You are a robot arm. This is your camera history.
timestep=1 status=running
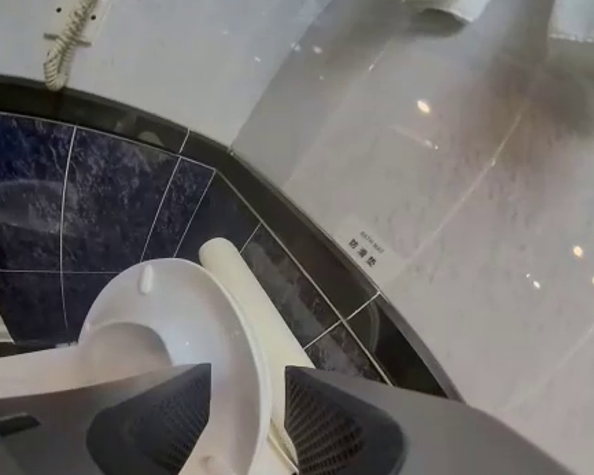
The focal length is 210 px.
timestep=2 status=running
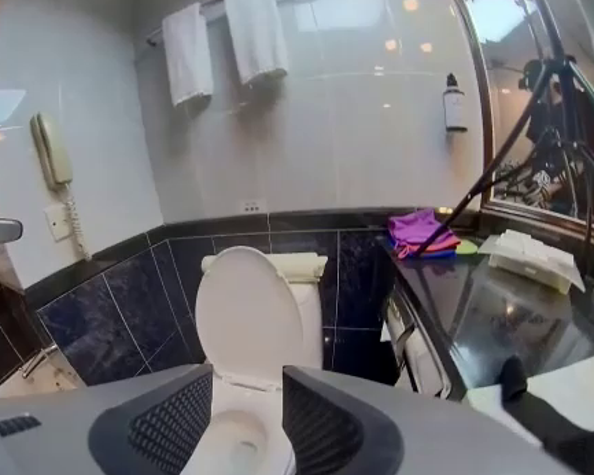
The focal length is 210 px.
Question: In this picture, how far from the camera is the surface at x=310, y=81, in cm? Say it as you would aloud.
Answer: fifty-six centimetres

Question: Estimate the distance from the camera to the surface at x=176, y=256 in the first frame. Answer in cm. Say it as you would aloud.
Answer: sixty centimetres

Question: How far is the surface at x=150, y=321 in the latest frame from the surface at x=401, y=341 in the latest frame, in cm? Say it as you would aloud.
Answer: eighty-three centimetres

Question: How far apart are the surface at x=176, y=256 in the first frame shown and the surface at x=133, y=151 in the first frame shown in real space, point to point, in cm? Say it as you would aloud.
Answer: thirty-seven centimetres

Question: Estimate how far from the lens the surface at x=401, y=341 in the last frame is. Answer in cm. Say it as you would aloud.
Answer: forty centimetres

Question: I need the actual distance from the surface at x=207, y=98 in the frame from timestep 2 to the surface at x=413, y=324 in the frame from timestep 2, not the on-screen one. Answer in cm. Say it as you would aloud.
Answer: eighty-five centimetres

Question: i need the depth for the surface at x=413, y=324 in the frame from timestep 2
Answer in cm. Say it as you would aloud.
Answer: thirty-seven centimetres

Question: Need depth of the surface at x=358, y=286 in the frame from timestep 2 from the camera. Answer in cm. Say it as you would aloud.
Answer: seventy-three centimetres

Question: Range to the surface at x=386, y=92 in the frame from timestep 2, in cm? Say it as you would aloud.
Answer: fifty-five centimetres

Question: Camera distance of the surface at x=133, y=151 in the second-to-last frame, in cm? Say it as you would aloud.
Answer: thirty-four centimetres

